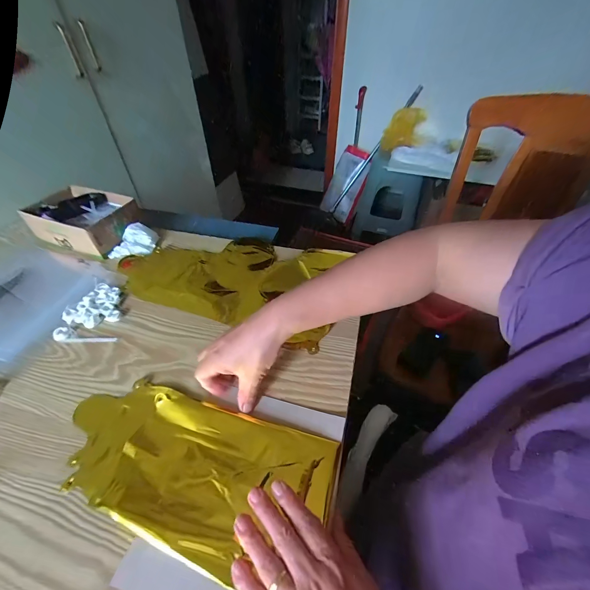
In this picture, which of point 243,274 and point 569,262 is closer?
point 569,262

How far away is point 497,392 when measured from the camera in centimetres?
26.5

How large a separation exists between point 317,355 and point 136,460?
239mm

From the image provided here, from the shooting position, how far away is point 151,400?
34.5 centimetres

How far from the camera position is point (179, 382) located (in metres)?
0.366

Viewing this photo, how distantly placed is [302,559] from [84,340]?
394 millimetres

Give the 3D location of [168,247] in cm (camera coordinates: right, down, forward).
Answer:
(-25.7, -9.7, 57.2)

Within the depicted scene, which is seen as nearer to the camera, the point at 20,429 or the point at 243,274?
the point at 20,429

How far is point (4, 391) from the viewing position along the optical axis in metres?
0.359

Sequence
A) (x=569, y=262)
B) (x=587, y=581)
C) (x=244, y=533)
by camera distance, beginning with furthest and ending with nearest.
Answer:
(x=244, y=533), (x=569, y=262), (x=587, y=581)

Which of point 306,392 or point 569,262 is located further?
point 306,392

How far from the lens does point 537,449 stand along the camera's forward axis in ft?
0.588

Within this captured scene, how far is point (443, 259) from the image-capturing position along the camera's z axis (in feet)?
0.998

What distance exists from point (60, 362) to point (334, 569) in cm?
41.3

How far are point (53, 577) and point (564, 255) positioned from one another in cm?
48.9

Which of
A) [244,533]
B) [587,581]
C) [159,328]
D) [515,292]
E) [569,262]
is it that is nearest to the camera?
[587,581]

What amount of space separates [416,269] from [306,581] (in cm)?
29.6

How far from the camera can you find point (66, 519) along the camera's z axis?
0.889 ft

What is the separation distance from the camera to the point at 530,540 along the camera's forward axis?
16.4 cm

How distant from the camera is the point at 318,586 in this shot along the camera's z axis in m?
0.217

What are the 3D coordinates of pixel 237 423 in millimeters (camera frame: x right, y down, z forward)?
(-66, 149, 326)

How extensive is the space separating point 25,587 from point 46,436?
0.439 ft

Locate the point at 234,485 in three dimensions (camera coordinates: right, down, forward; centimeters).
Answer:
(-6.1, 19.2, 28.4)
